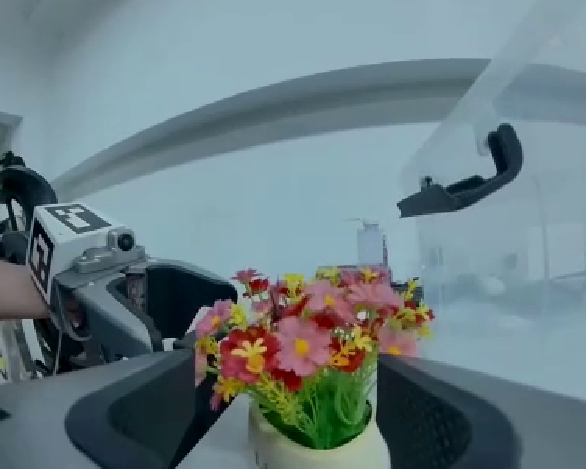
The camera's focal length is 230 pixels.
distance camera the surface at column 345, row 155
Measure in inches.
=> approximately 33.9 in
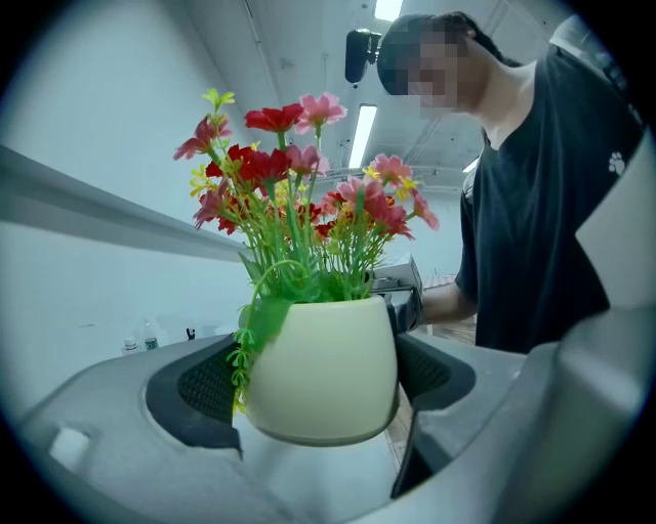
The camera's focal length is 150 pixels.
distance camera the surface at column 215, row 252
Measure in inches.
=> approximately 45.6 in
